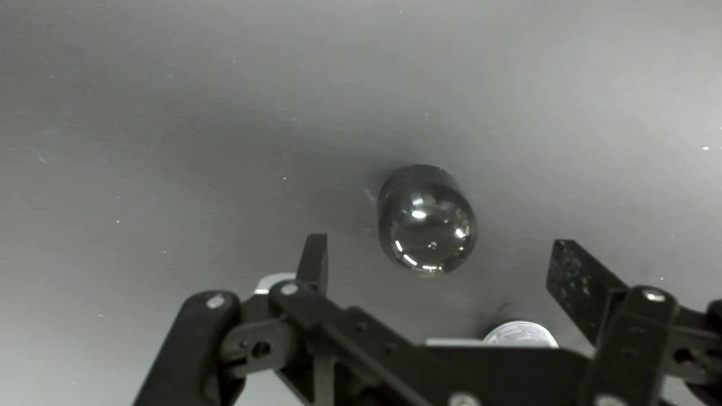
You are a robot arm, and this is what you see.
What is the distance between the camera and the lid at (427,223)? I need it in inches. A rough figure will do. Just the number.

8

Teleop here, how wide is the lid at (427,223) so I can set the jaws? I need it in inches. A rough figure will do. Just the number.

2

